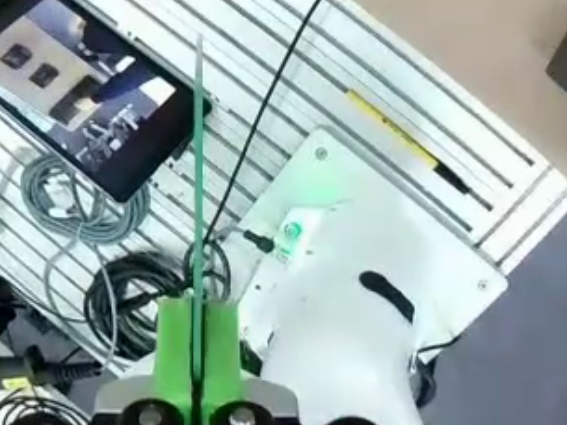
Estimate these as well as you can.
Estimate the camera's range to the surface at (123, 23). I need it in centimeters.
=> I'd say 64.3 centimeters.
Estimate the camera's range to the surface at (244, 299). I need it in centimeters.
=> I'd say 68.2 centimeters.
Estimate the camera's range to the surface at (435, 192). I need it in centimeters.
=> I'd say 63.4 centimeters.
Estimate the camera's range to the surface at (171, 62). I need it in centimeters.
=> I'd say 64.7 centimeters.
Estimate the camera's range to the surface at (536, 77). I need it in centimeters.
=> I'd say 45.0 centimeters.
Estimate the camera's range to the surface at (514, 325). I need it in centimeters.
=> I'd say 149.2 centimeters.
